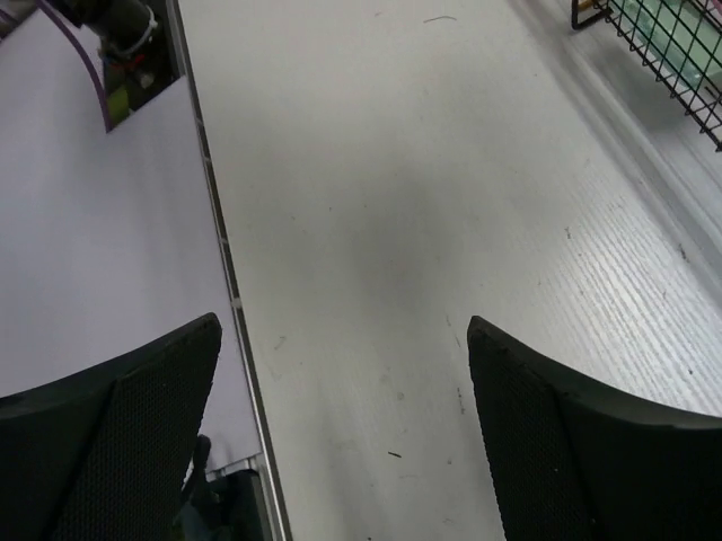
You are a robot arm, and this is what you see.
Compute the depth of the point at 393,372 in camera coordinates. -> about 30.2 cm
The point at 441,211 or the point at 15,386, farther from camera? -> the point at 15,386
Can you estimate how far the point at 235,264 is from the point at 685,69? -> about 35.3 cm
